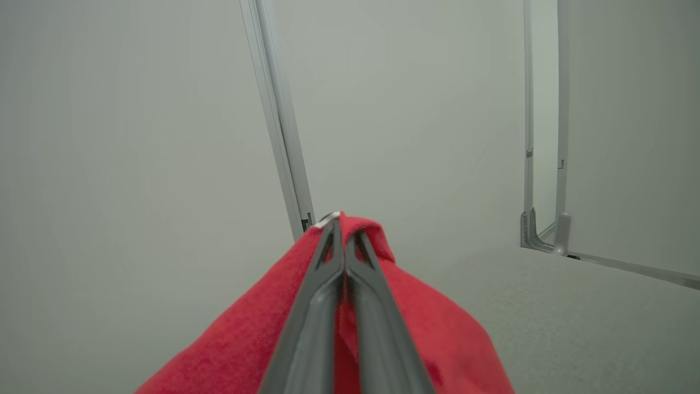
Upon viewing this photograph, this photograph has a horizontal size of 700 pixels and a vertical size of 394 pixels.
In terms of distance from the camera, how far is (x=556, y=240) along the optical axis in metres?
1.099

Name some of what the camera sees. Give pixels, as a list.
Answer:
- red fabric (427, 318)

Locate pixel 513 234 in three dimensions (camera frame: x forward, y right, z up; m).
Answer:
(1.170, 0.724, -0.191)

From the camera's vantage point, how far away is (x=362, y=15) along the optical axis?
0.667 m

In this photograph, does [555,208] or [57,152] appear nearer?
[57,152]

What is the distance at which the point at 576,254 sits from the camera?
105.3 centimetres

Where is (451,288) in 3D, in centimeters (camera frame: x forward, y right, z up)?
(49.5, 19.1, -17.9)

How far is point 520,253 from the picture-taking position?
1.950 feet

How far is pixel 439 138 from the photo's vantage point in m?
0.864

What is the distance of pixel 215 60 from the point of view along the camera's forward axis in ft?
1.703

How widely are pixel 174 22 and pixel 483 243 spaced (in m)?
1.155

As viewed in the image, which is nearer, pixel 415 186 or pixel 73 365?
pixel 73 365

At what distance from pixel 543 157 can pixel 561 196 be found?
0.185 m

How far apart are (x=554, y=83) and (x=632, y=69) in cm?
24.7

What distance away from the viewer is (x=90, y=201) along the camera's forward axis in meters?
0.444

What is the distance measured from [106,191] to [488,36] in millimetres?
1147

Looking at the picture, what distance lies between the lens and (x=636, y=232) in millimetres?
893

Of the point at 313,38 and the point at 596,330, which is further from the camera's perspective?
the point at 313,38
